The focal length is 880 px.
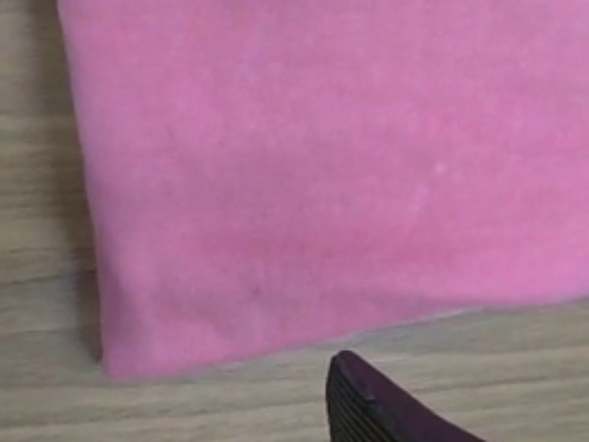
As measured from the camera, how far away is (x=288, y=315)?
21.8 centimetres

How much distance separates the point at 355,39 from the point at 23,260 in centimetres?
9.0

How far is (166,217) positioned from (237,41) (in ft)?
0.14

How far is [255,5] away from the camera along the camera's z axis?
0.19 m

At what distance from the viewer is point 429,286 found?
9.12 inches

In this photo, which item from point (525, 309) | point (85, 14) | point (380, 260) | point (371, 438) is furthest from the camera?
point (525, 309)

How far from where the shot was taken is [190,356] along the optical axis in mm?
209

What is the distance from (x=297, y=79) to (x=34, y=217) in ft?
0.22

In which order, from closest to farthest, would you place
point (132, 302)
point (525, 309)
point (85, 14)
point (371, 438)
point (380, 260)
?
point (371, 438)
point (85, 14)
point (132, 302)
point (380, 260)
point (525, 309)

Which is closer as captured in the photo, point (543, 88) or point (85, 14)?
point (85, 14)

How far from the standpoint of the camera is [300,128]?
20.5 centimetres

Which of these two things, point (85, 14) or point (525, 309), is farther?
point (525, 309)

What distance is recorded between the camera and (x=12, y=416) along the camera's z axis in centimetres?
20.1

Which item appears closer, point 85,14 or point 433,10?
point 85,14

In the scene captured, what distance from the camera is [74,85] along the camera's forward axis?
0.602ft

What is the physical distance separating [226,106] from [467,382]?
0.11m

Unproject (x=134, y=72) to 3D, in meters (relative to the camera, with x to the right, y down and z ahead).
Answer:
(-0.035, -0.032, 0.187)

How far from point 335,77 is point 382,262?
4.9cm

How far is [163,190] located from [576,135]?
109 mm

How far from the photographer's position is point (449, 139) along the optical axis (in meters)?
0.22

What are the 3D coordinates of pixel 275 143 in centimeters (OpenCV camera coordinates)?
(-0.5, -1.8, 20.4)

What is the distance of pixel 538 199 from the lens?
0.24 metres

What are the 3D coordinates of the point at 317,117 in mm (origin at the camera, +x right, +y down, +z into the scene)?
(5, -24, 206)
